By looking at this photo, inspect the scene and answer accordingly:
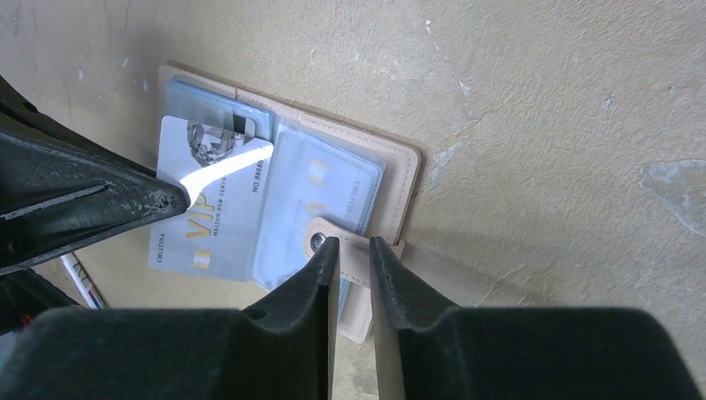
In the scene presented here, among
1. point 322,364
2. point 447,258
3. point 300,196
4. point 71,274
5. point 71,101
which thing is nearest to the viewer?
point 322,364

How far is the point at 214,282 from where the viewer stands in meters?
0.24

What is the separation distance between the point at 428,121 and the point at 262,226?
0.10 m

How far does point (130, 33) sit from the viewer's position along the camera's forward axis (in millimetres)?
219

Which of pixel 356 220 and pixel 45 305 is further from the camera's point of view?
pixel 45 305

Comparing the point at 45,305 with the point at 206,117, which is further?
the point at 45,305

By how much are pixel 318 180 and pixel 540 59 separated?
0.10m

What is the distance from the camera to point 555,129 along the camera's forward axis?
124 millimetres

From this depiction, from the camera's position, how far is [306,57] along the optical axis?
0.17 m

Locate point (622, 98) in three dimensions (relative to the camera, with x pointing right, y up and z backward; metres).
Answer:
(0.084, 0.032, -0.113)

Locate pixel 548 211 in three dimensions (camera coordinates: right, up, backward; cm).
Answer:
(7.1, -0.4, -13.2)

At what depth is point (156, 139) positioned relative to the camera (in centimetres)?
23.2

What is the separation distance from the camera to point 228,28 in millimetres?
182

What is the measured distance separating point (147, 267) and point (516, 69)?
0.916 feet

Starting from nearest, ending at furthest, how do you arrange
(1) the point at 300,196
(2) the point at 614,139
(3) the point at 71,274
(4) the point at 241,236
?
(2) the point at 614,139
(1) the point at 300,196
(4) the point at 241,236
(3) the point at 71,274

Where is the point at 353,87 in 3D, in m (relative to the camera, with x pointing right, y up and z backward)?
(0.000, 0.048, -0.158)

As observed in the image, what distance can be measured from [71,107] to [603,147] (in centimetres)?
33.2

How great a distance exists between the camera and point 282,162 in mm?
178

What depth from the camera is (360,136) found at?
0.527ft

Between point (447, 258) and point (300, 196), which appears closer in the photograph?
point (447, 258)

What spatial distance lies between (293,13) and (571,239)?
0.15 meters

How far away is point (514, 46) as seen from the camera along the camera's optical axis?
12.4 centimetres
